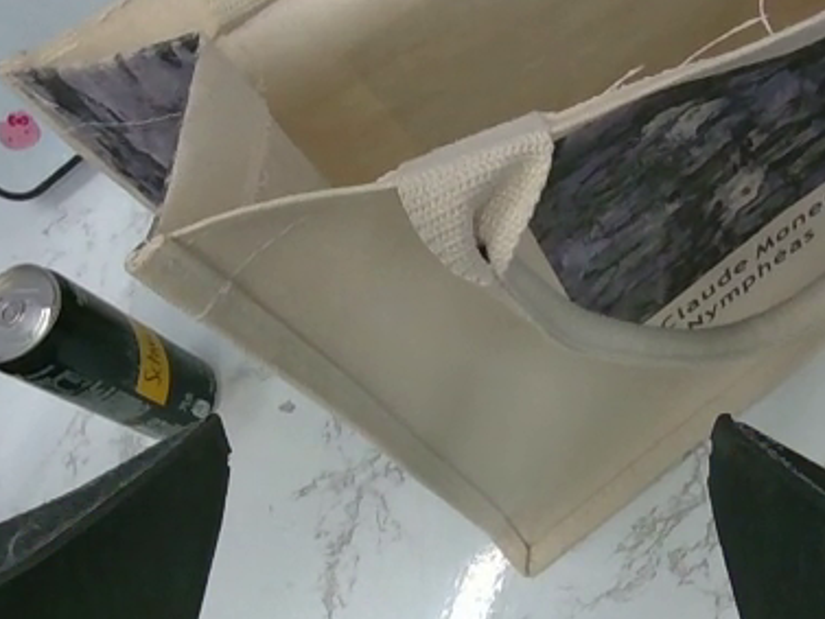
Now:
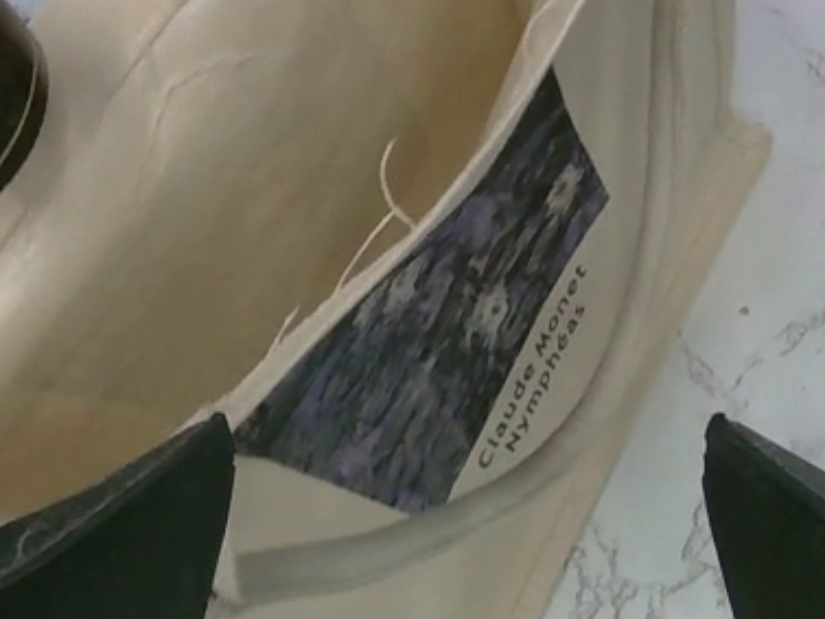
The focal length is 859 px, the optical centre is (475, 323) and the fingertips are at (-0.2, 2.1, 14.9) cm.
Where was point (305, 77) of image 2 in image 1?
out of view
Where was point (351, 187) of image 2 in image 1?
[671, 21]
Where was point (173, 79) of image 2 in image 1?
out of view
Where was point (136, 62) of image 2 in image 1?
out of view
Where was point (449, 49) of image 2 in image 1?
out of view
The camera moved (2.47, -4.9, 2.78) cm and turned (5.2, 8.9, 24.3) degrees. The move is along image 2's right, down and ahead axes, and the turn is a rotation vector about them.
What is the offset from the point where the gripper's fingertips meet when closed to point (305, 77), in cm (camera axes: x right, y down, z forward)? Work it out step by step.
Same point in image 1: out of view, so can't triangulate
Depth by eye ≈ 28.6 cm
Right of the camera = (x - centre x) × depth / focal length = (305 - 475) × 28.6 / 859 = -5.7 cm
Down from the camera = (y - centre y) × depth / focal length = (77 - 323) × 28.6 / 859 = -8.2 cm
Offset = (right, down, depth) - fingertips = (-5.7, -8.2, 28.6) - (-0.2, 2.1, 14.9) = (-5.5, -10.3, 13.7) cm
Is that point where the fingertips would close? no
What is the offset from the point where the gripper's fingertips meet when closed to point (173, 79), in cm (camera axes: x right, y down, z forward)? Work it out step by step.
Same point in image 1: out of view, so can't triangulate
Depth by eye ≈ 25.6 cm
Right of the camera = (x - centre x) × depth / focal length = (173 - 475) × 25.6 / 859 = -9.0 cm
Down from the camera = (y - centre y) × depth / focal length = (79 - 323) × 25.6 / 859 = -7.3 cm
Offset = (right, down, depth) - fingertips = (-9.0, -7.3, 25.6) - (-0.2, 2.1, 14.9) = (-8.8, -9.4, 10.7) cm
Is that point where the fingertips would close? no
